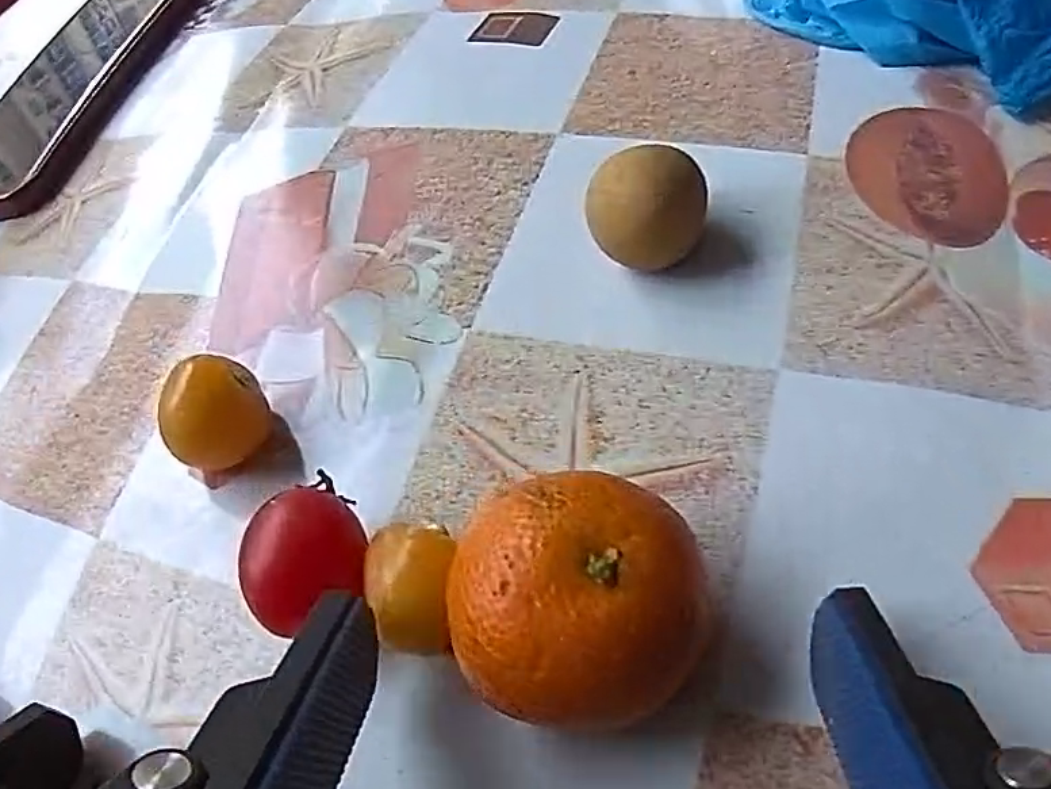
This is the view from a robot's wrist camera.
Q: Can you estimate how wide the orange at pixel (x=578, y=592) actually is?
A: 35 mm.
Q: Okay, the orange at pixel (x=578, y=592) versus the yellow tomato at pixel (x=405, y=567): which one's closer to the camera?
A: The orange.
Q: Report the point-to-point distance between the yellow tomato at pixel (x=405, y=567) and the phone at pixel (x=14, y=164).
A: 239 mm.
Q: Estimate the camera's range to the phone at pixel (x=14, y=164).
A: 238 mm.
